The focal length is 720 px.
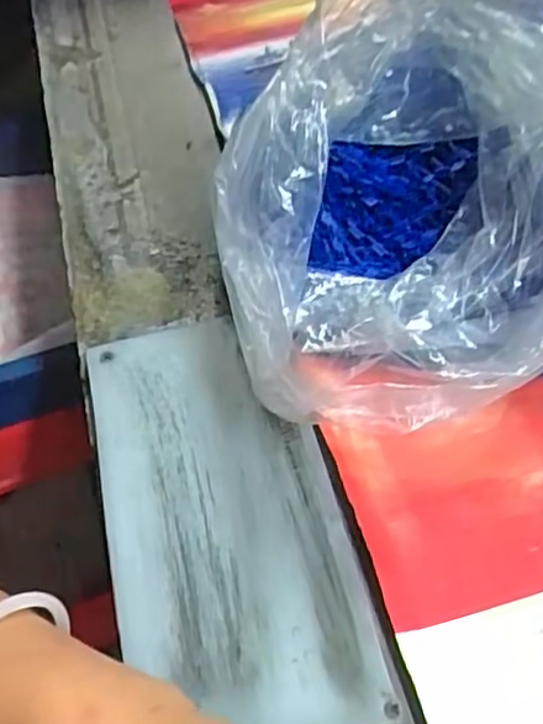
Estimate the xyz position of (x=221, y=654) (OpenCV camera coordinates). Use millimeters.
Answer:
(-18, 106, 257)

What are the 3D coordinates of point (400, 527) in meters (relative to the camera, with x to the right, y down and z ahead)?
(0.051, 0.066, 0.282)

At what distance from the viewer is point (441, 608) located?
10.32 inches

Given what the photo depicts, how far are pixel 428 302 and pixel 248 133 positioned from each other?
105mm

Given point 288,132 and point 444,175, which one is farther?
point 444,175

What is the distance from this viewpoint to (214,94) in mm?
472

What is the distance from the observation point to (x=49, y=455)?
1.943ft

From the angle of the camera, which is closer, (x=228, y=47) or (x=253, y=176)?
(x=253, y=176)

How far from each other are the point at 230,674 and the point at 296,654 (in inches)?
0.97

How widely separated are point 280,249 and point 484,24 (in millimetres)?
129

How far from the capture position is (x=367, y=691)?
0.242 metres

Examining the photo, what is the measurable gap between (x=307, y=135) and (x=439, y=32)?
8.0 centimetres

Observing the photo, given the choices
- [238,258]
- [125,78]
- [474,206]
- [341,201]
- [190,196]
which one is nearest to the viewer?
[238,258]

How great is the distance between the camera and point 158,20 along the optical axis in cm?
54.1

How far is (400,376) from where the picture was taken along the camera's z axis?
27.6 centimetres

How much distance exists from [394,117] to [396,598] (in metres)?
0.240

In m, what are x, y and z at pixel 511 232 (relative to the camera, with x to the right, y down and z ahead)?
(0.107, -0.057, 0.319)

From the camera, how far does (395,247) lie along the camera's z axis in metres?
0.359

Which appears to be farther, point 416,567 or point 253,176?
point 253,176

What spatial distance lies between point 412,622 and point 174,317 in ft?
0.619

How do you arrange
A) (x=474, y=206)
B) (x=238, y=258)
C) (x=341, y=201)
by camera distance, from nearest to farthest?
(x=238, y=258)
(x=474, y=206)
(x=341, y=201)

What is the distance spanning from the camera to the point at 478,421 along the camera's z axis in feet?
1.036

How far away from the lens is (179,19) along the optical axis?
1.756 feet
